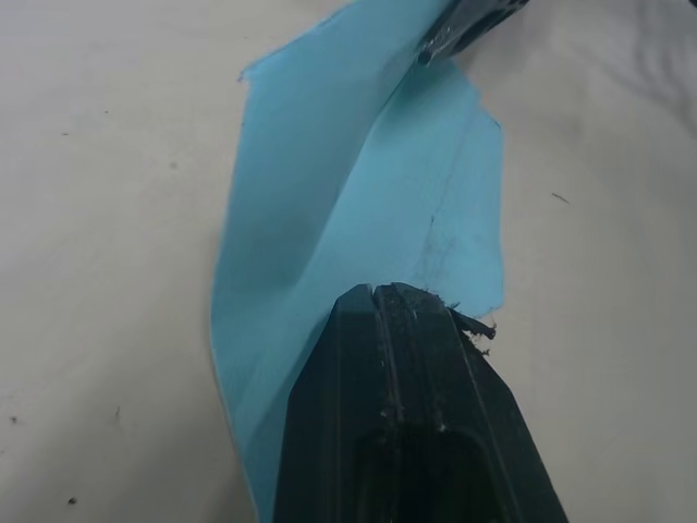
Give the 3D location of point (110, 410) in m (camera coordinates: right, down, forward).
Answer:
(-0.046, 0.029, 0.081)

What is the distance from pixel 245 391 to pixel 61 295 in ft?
0.146

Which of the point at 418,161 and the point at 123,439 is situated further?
the point at 418,161

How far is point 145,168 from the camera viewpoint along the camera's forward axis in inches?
4.23

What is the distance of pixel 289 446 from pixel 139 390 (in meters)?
0.038

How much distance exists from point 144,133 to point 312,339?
0.238 ft

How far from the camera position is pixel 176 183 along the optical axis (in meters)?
0.106

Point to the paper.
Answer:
(327, 185)

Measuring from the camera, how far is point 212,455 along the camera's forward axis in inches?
3.07

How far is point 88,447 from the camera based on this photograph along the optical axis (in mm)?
78

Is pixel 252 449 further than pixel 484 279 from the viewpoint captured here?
No

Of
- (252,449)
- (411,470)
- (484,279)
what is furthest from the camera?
(484,279)

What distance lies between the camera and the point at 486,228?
4.90 inches

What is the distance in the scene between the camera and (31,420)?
7.7cm

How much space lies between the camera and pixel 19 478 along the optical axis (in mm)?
73

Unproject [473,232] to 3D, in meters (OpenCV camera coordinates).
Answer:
(0.035, -0.008, 0.122)

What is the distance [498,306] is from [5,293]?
4.64 inches

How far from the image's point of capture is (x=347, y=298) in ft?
0.259
